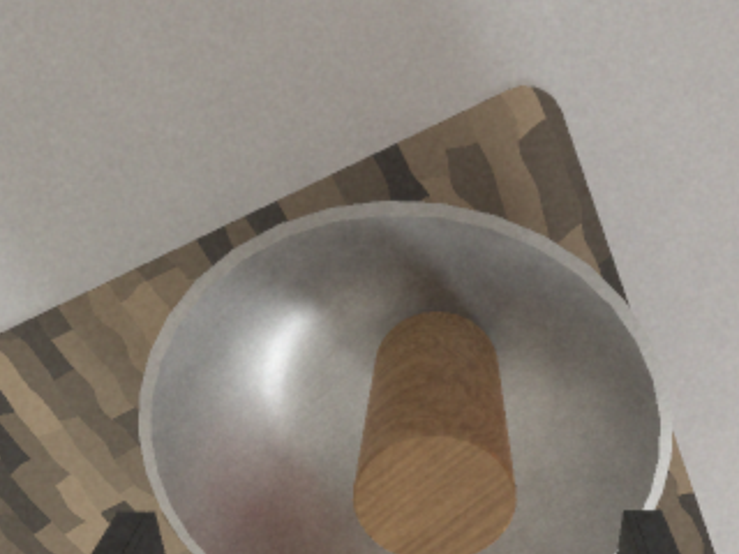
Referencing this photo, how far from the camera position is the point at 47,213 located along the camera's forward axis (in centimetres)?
21.4

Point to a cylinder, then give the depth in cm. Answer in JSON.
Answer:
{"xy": [435, 442], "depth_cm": 14.9}

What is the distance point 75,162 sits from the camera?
0.683 ft

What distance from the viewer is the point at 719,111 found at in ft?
0.616

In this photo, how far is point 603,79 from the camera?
0.188m

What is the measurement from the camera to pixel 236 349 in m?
0.204

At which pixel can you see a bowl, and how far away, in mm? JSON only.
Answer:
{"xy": [299, 395], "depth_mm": 221}

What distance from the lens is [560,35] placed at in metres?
0.186

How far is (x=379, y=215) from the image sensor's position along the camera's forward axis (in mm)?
163
